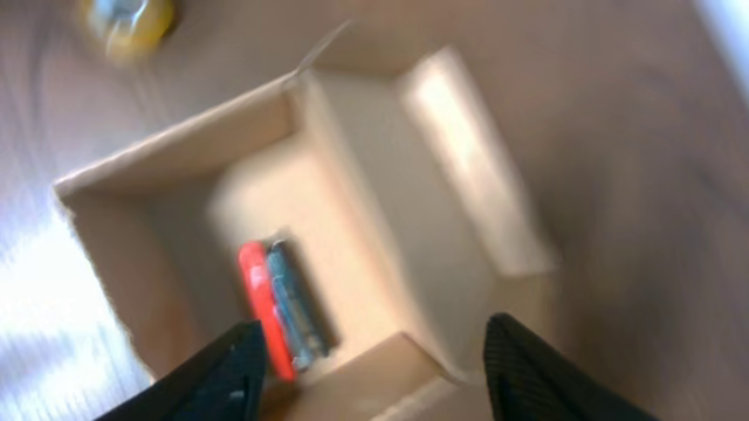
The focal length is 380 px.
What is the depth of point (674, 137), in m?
0.372
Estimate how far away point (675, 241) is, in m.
0.363
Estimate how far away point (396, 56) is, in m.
0.334
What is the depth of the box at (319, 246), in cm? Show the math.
True size: about 30.7 cm
Edge pixels: (131, 341), (503, 155)
Size in the image = sqrt((503 - 131)^2 + (341 - 155)^2) = 416 px
Distance from the camera = focal length * true size / size in the image = 380 * 30.7 / 416 = 28.0 cm
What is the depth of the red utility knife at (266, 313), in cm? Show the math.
True size: about 10.7 cm
Edge pixels: (249, 244), (282, 378)
Size in the image = sqrt((282 - 249)^2 + (378 - 244)^2) = 138 px
Distance from the camera = focal length * true size / size in the image = 380 * 10.7 / 138 = 29.5 cm
